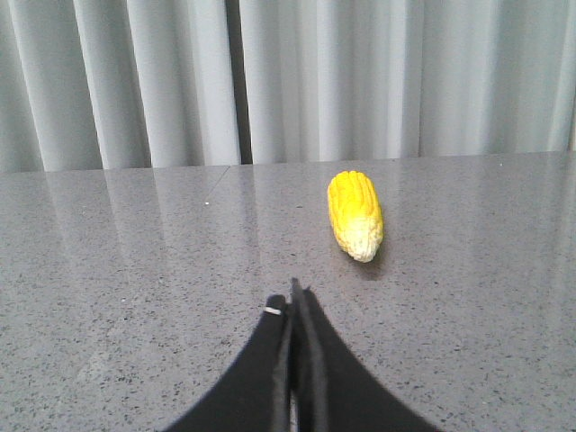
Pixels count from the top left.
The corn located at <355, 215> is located 26.7 centimetres from the end effector's fingertips.
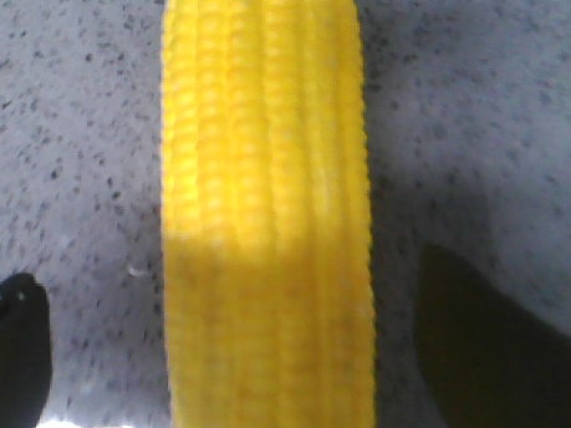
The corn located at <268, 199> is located 2.6 centimetres from the end effector's fingertips.
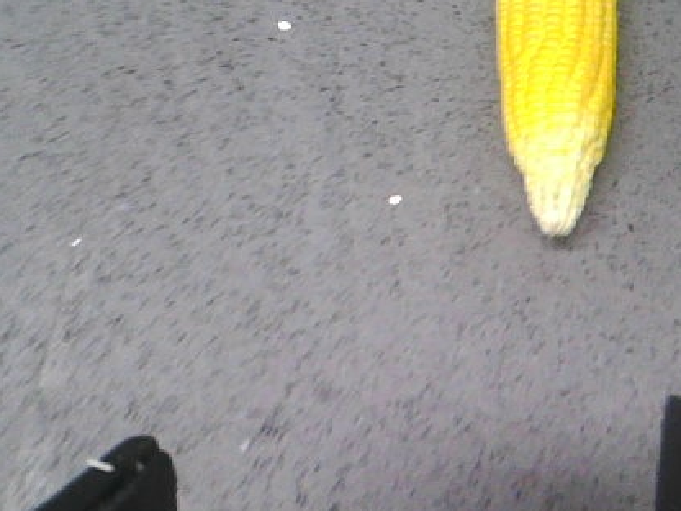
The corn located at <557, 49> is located 22.6 centimetres from the end effector's fingertips.
